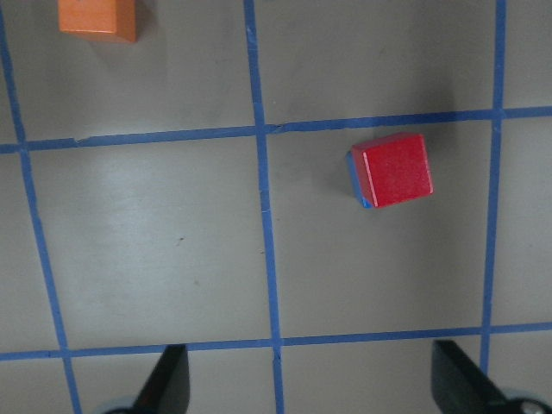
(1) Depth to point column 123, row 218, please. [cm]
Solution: 42.9cm
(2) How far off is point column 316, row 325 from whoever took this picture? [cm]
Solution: 45.6cm
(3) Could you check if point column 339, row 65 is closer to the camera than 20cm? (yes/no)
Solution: no
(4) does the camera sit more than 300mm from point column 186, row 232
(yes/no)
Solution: yes
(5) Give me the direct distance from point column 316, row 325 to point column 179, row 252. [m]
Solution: 0.175m
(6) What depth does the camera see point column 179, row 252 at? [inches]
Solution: 17.2in
